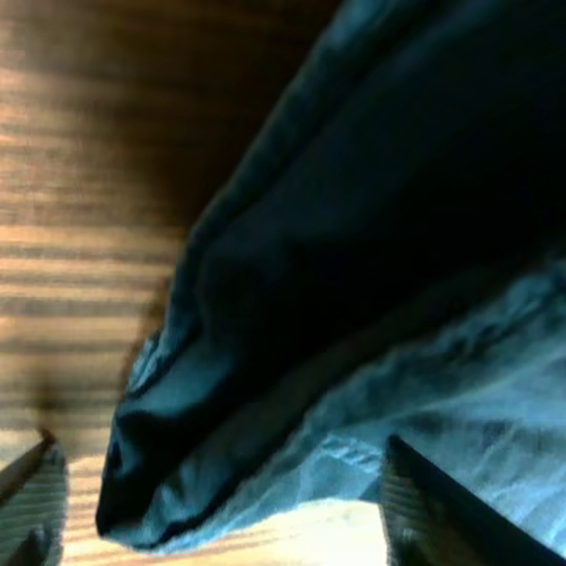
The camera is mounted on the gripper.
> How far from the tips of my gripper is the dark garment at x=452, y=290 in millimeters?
52
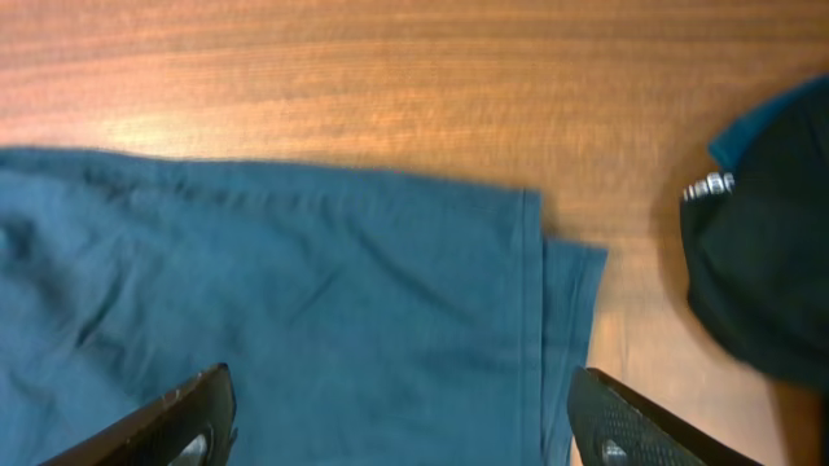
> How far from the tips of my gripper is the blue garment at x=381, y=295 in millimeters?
165
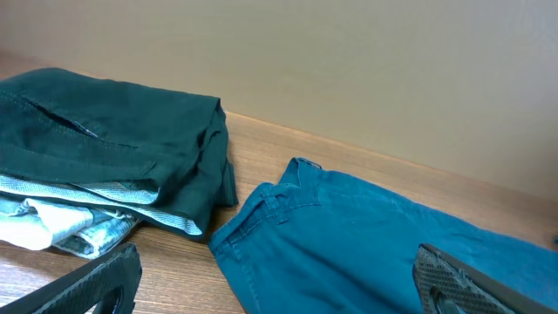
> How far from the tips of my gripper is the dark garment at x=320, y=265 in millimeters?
245
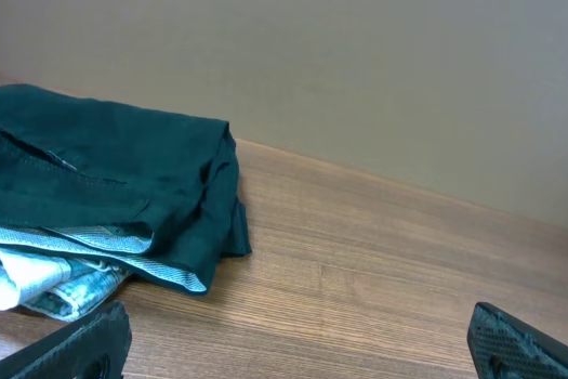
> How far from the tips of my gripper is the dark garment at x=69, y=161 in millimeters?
299
